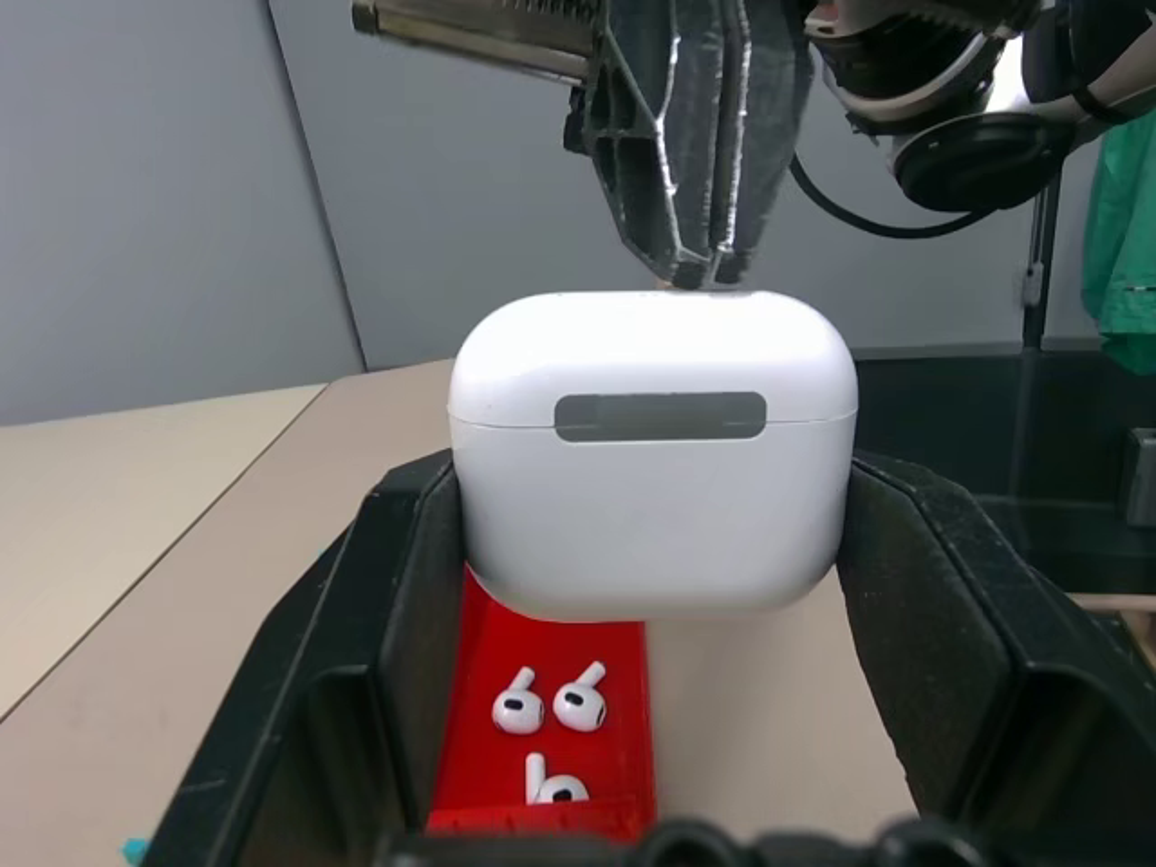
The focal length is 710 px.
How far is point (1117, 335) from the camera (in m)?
1.028
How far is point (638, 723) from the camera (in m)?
0.239
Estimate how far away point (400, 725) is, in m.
0.063
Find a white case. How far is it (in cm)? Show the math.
Position in the image: (652, 441)
Opposite edges: (453, 460), (851, 449)
Span in the image = √((851 − 453)² + (460 − 449)²) = 398 px
Actual span ≈ 4.8 cm
Distance = focal length × actual span / span in the image = 710 × 4.8 / 398 = 8.6 cm
